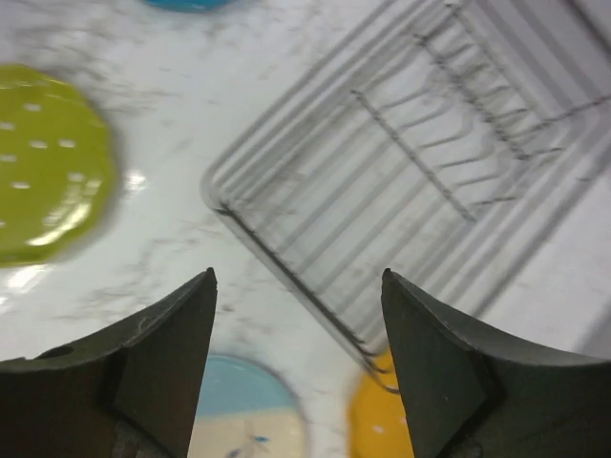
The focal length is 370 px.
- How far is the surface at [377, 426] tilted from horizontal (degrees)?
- approximately 1°
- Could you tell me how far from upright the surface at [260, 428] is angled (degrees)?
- approximately 84°
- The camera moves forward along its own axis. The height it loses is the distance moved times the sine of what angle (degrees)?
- approximately 79°
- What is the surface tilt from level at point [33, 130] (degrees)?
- approximately 2°
